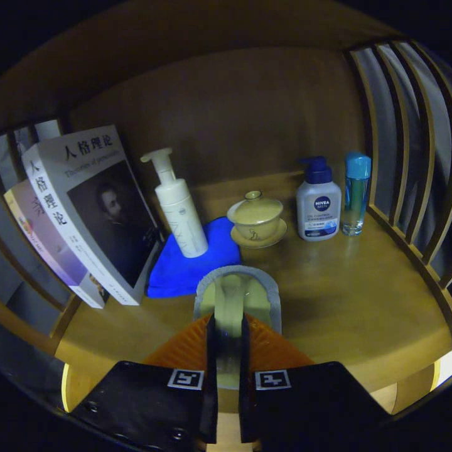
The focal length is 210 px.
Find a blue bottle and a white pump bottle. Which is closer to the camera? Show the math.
Blue bottle: at (358, 162), depth ≈ 20.5 cm
White pump bottle: at (174, 195), depth ≈ 24.3 cm
Comparison: 20.5 < 24.3
Closer to the camera: blue bottle
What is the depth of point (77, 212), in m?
0.17
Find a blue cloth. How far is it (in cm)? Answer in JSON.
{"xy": [179, 272], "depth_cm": 26.1}
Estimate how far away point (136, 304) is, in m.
0.25
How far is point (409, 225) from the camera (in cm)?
20.2
